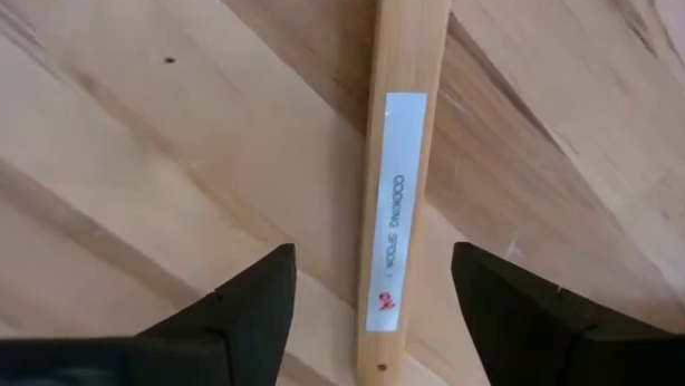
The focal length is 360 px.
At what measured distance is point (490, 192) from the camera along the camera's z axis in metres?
0.131

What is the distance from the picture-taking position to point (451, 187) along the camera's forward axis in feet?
0.428

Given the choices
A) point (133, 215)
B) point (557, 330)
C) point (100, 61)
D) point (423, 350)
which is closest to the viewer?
point (557, 330)

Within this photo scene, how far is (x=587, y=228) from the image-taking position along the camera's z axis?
0.138m

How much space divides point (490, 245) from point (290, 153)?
84 mm

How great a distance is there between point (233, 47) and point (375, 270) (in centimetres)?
8.8

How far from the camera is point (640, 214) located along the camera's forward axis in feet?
0.448

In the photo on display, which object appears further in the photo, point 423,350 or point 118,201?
point 423,350

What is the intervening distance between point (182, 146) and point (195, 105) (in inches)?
0.60

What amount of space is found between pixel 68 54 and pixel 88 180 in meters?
0.041

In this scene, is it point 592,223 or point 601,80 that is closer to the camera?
point 601,80

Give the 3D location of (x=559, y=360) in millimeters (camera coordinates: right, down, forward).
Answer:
(37, 29, 61)

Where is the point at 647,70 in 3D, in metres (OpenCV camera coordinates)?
(0.099, -0.040, 0.116)

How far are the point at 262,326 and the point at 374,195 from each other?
0.198 ft

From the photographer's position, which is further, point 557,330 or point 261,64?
point 261,64

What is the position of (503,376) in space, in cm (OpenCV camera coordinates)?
(3.6, 4.0, 7.9)

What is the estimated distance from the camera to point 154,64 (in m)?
0.112

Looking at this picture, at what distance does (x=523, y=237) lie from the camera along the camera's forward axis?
0.139 meters

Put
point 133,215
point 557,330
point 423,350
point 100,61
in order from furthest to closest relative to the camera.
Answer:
point 423,350
point 133,215
point 100,61
point 557,330

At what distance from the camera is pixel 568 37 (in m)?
0.111

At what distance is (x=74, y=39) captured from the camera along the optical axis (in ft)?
0.357

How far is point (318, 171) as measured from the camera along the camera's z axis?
12.7cm

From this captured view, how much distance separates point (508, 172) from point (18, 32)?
0.529 feet
